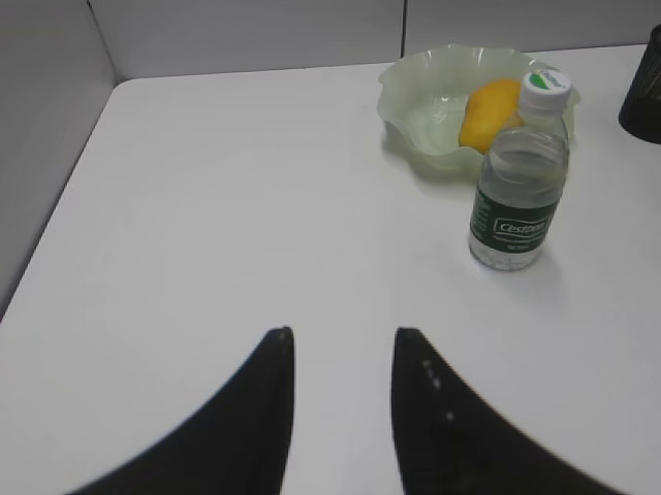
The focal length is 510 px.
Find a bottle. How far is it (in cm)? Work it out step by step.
Position in the image: (527, 160)
Edge pixels: (484, 158), (565, 180)
Span in the image = sqrt((565 - 484)^2 + (180 - 158)^2) = 84 px
Physical span ≈ 5.9 cm
Distance = focal length * physical span / span in the image = 510 * 5.9 / 84 = 35.8 cm
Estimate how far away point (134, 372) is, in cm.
38.8
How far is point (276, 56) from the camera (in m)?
0.69
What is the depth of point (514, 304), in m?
0.41
